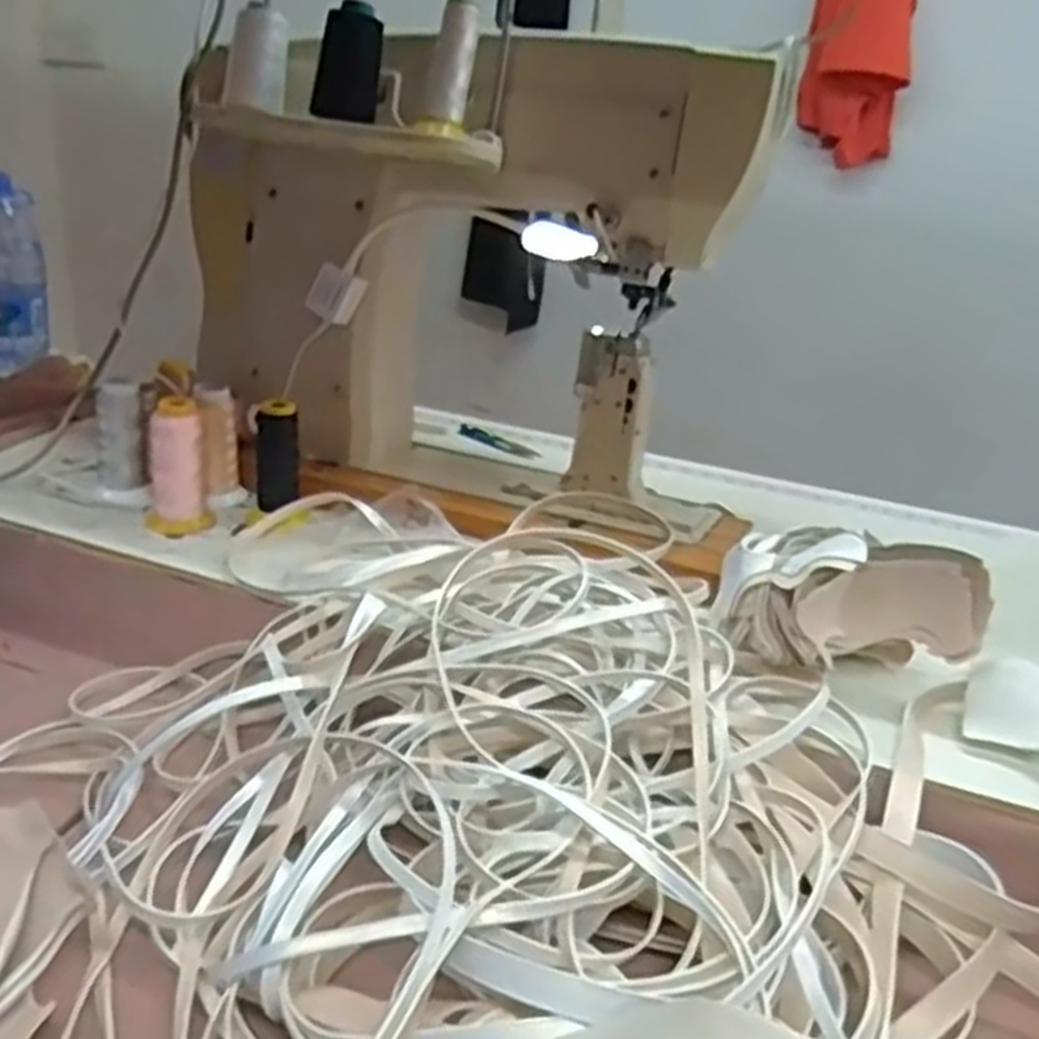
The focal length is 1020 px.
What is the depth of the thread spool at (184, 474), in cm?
95.9
